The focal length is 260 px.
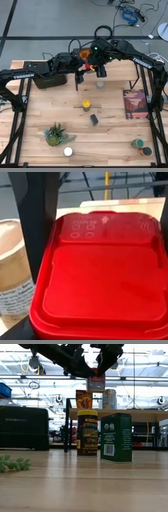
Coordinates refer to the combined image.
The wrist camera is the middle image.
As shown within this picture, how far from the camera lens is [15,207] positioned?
226.0 centimetres

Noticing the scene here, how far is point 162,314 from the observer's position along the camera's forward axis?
0.07 meters

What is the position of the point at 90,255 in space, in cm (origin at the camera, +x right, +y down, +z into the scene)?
(0.2, 0.0, 9.2)

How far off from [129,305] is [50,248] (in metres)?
0.04

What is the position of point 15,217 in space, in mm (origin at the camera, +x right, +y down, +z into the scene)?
(-552, -311, 2133)

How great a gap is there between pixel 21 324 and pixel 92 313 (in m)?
0.03

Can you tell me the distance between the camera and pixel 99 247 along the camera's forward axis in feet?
0.31

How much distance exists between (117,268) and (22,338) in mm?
38

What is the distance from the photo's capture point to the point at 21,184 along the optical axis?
0.306 feet

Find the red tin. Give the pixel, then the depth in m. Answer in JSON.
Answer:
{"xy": [104, 300], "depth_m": 0.079}

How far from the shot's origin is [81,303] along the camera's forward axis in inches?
3.10

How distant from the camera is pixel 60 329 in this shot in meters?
0.08

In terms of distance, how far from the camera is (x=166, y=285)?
0.08 metres

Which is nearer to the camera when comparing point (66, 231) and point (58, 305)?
point (58, 305)

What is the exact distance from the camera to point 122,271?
0.09 m

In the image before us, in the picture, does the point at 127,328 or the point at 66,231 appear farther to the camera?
the point at 66,231

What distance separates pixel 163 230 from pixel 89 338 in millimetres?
54
